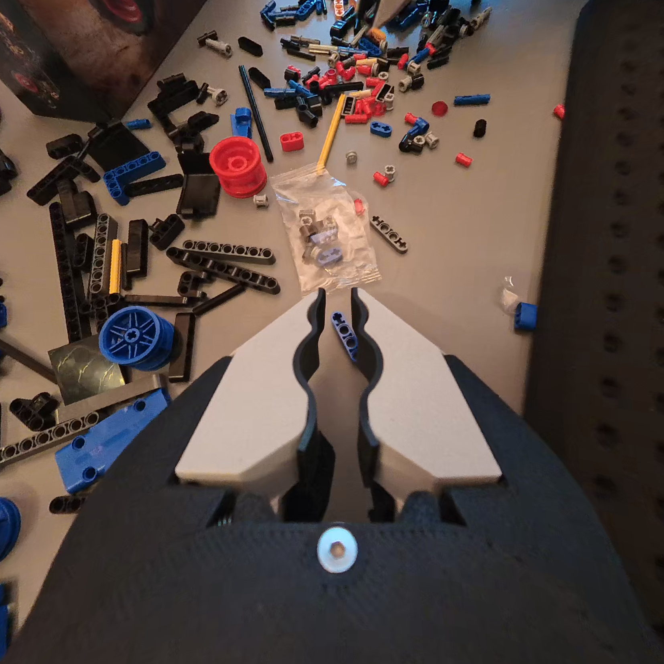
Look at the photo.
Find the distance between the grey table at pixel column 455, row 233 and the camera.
about 19.4cm
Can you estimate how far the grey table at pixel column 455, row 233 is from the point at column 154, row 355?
about 18.3cm
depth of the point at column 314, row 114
about 22.7cm
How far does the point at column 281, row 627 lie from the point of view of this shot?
about 4.3cm
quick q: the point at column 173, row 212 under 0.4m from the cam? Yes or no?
yes
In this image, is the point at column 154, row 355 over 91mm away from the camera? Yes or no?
yes
